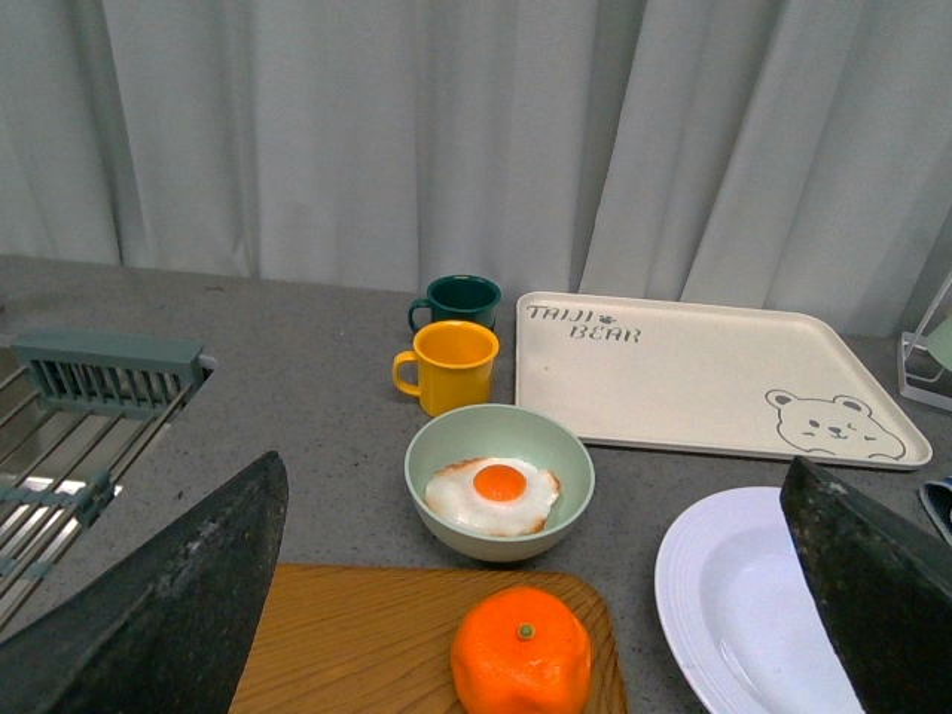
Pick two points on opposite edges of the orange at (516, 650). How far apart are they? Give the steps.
Physical size ≈ 7.2 cm
Opposite edges: (452, 650), (591, 650)
Size in pixels = 591 - 452 = 139 px
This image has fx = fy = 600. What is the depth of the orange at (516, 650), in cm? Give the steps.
Depth = focal length * physical size / size in pixels = 600 * 7.2 / 139 = 31.1 cm
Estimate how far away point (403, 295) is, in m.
0.755
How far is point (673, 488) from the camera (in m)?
0.494
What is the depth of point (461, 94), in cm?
62.7
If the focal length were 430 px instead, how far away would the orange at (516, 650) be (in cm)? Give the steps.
Depth = focal length * physical size / size in pixels = 430 * 7.2 / 139 = 22.3 cm
